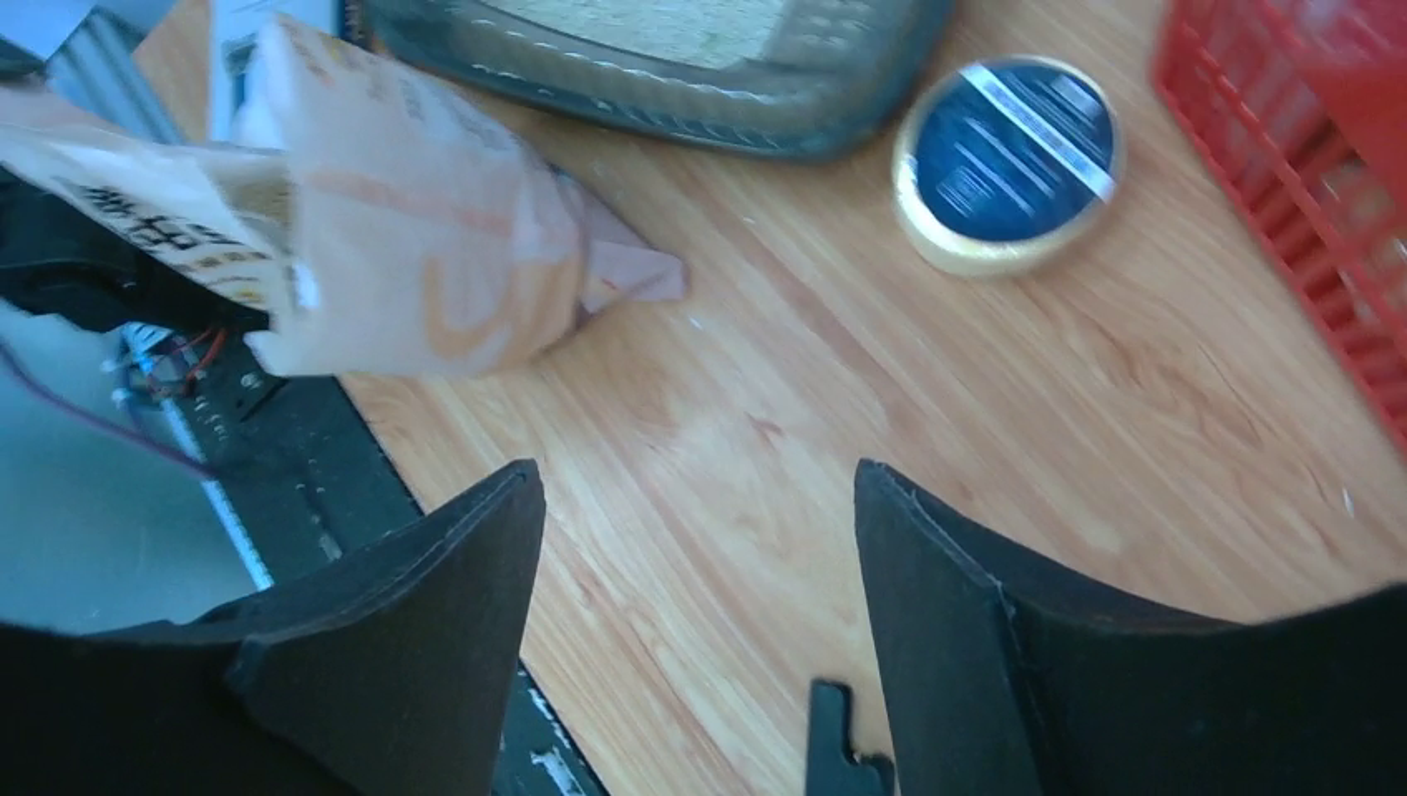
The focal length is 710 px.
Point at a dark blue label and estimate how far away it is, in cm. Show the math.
Location: (1012, 153)
Endpoints: (1013, 60), (1013, 241)
Size in the image = 241 - 60 = 181 px
Actual size ≈ 9.3 cm
Depth = focal length × actual size / size in the image = 710 × 9.3 / 181 = 36.5 cm
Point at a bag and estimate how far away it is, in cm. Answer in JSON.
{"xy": [384, 223], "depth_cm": 26.3}
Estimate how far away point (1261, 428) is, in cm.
33.6
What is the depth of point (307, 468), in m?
0.484
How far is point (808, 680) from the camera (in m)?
0.379
